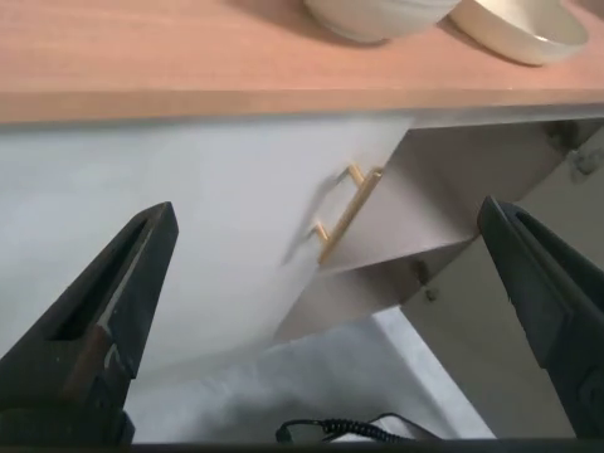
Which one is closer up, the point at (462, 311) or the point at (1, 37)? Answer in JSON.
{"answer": "point at (1, 37)"}

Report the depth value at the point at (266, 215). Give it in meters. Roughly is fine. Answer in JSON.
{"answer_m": 0.36}

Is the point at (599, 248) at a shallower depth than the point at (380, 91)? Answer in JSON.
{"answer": false}

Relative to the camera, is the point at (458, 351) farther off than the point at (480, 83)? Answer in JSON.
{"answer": true}

